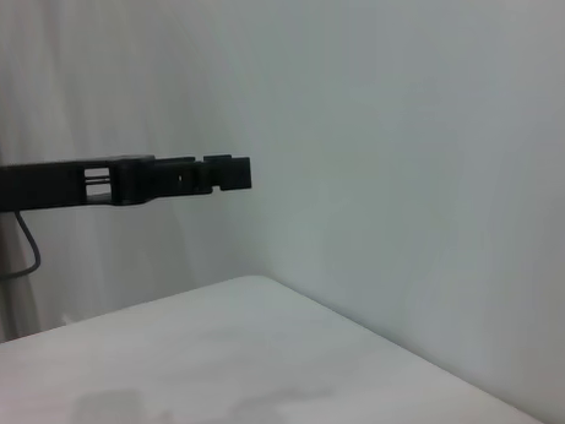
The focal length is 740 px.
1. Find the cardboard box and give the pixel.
Not in view
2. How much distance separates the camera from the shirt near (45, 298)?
No shirt in view
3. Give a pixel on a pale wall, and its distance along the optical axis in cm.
(462, 99), 53.2 centimetres
